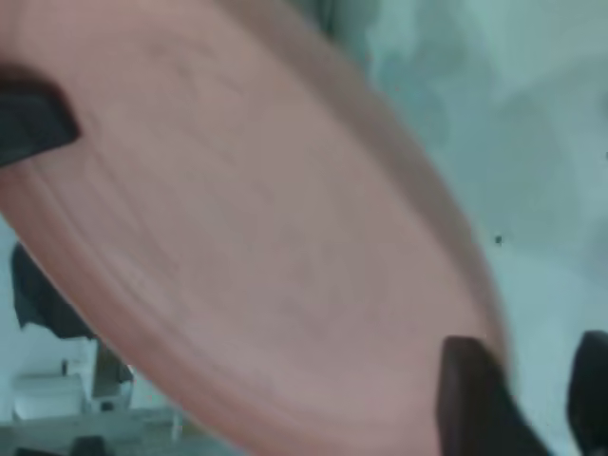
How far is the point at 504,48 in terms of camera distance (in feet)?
0.840

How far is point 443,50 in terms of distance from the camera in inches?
11.40

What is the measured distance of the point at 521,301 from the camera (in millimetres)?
247

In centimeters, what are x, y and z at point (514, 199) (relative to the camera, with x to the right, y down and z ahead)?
(9.3, -1.4, 25.1)

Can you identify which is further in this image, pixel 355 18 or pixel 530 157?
pixel 355 18

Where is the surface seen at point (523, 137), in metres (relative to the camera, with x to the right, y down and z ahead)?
(0.095, -0.041, 0.247)

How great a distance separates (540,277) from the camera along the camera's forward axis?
0.239m

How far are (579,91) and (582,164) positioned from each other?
0.093 ft

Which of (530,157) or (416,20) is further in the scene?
(416,20)

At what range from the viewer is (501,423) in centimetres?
9.1

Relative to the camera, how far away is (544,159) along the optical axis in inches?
9.37

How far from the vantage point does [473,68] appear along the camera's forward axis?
0.894 ft

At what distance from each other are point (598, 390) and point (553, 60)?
16.1cm

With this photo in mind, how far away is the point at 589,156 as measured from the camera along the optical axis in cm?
22.1

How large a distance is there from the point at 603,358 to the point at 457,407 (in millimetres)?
37

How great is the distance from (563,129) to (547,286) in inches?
2.48

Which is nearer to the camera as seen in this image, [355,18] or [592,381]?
[592,381]
